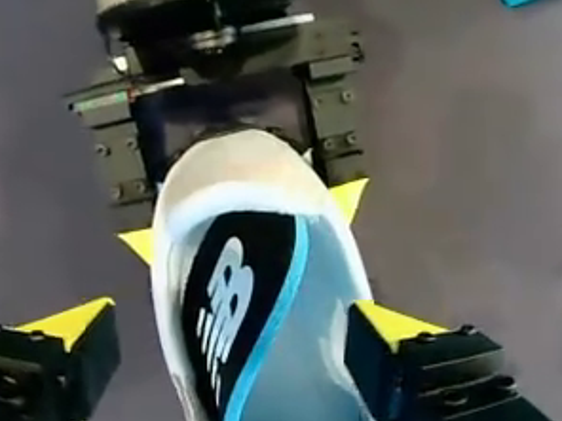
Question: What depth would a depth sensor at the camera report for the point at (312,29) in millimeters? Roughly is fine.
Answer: ~156mm

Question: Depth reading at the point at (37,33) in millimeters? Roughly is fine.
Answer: ~212mm

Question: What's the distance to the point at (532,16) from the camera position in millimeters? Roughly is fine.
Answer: ~233mm

